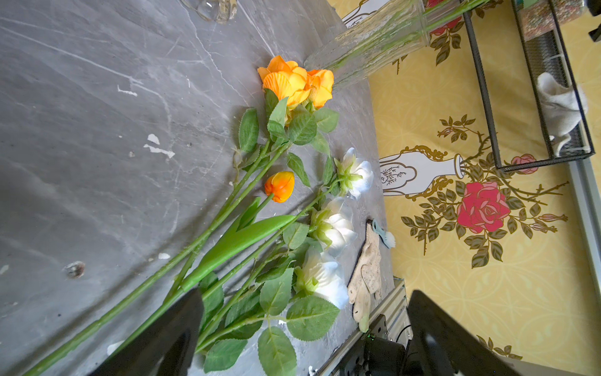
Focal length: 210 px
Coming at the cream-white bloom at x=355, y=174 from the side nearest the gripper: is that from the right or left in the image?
left

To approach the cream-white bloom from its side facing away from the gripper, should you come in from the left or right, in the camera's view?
right

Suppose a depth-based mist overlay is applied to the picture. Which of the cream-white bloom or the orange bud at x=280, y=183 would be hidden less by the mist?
the orange bud

